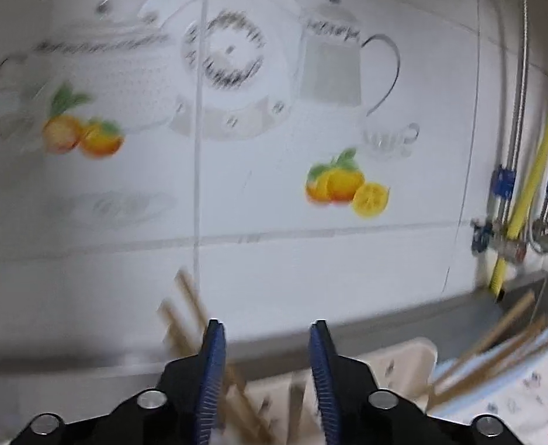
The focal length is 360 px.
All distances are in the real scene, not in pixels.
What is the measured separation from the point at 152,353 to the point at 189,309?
5.8 centimetres

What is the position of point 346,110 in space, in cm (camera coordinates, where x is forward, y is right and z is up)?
(31.9, 6.7, 10.5)

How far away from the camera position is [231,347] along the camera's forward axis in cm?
34.0

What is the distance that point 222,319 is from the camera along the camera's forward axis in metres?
0.338

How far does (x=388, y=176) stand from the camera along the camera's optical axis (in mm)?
359

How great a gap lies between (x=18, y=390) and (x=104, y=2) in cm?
34.7

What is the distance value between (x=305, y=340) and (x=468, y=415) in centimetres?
25.6

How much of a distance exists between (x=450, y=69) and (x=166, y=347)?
42.7cm

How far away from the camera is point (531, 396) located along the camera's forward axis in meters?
0.382

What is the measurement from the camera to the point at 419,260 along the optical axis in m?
0.413

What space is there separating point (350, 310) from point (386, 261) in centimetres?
6.9

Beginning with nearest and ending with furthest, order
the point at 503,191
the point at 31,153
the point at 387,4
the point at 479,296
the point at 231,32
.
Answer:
1. the point at 31,153
2. the point at 231,32
3. the point at 387,4
4. the point at 503,191
5. the point at 479,296

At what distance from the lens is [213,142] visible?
28.5 cm

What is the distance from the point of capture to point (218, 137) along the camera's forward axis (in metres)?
0.285

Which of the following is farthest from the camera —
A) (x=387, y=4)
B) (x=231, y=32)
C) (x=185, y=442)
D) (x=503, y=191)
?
(x=503, y=191)

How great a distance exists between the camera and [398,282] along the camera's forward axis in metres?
0.410

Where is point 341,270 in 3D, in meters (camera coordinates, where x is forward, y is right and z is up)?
(0.372, 0.071, -0.050)

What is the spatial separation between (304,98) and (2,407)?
16.39 inches

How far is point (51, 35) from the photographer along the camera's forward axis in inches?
8.25

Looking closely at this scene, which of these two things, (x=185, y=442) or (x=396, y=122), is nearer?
(x=185, y=442)

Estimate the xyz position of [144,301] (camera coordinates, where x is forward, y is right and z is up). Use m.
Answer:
(0.302, -0.116, -0.069)

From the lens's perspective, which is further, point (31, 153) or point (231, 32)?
point (231, 32)

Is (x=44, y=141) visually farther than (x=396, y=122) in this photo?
No
